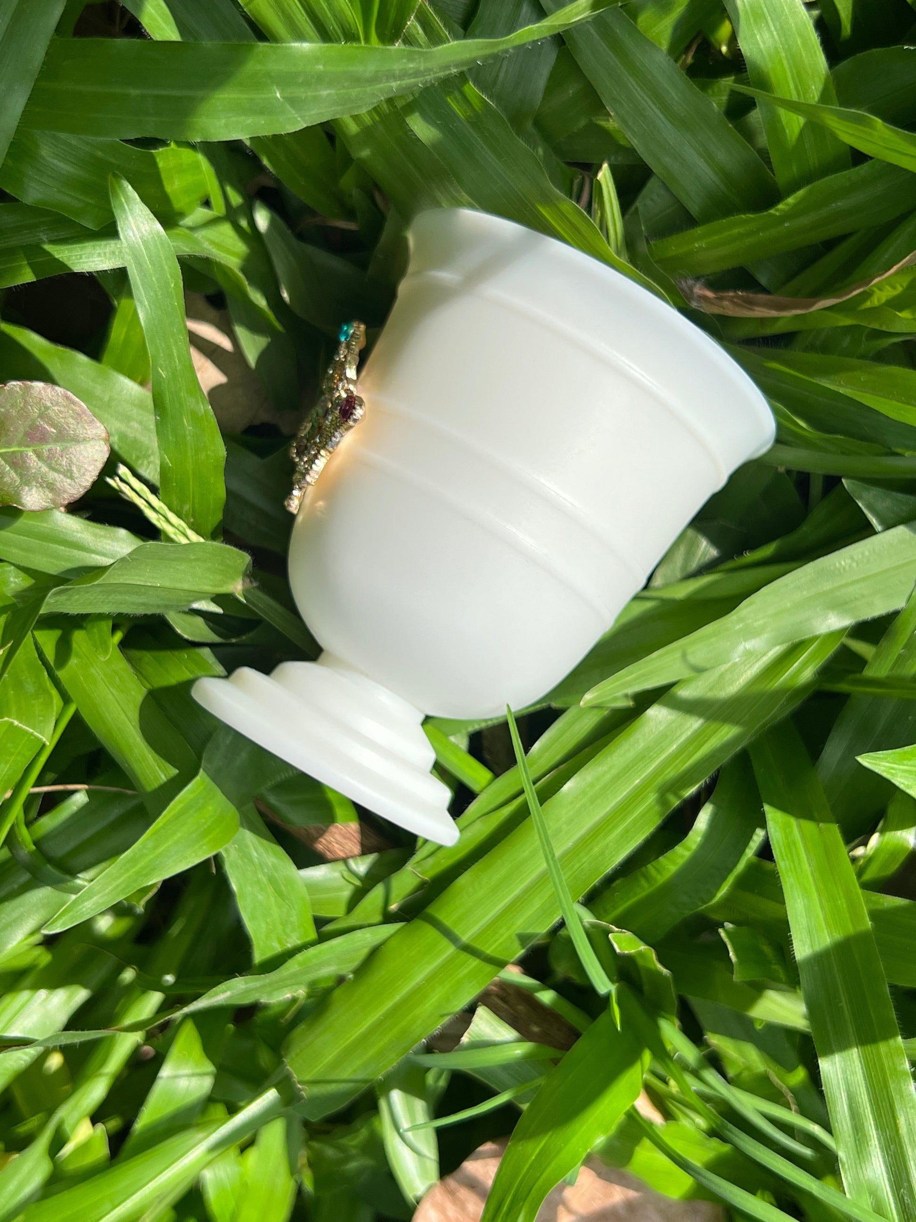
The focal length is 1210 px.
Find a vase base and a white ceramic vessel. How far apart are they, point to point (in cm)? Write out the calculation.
Vase base: at (340, 737), depth ≈ 16.5 cm
White ceramic vessel: at (487, 502), depth ≈ 15.4 cm
Gap in the image plane ≈ 3.7 cm
Depth gap = 16.5 - 15.4 = 1.1 cm
Distance = √(gap in the image plane² + depth gap²) = √(3.7² + 1.1²) = 3.9 cm
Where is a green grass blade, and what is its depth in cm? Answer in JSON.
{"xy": [524, 880], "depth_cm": 18.2}
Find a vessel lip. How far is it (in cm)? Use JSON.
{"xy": [646, 303], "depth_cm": 15.6}
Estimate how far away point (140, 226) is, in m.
0.165
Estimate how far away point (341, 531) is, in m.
0.162
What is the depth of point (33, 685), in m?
0.179
